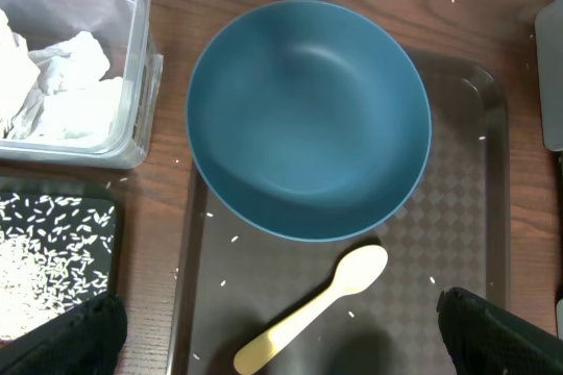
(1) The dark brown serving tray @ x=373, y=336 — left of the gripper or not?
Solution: no
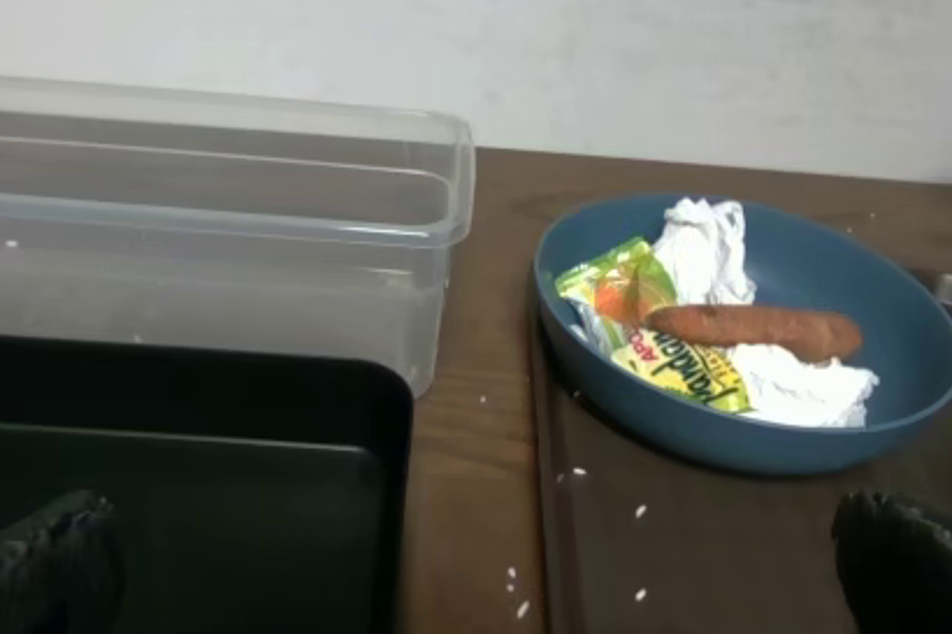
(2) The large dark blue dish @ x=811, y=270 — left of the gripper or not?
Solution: no
